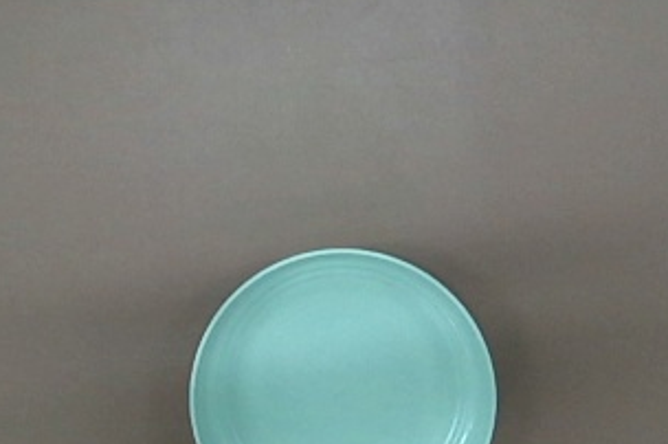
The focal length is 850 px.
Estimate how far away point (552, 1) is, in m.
0.564
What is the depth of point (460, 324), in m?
0.551
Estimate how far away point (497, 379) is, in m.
0.572
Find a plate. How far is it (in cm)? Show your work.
Pixel: (343, 394)
Opposite edges: (190, 398), (495, 398)
Apparent size = 495 - 190 = 305 px
Real size ≈ 19.8 cm
Depth = focal length * real size / apparent size = 850 * 19.8 / 305 = 55.2 cm
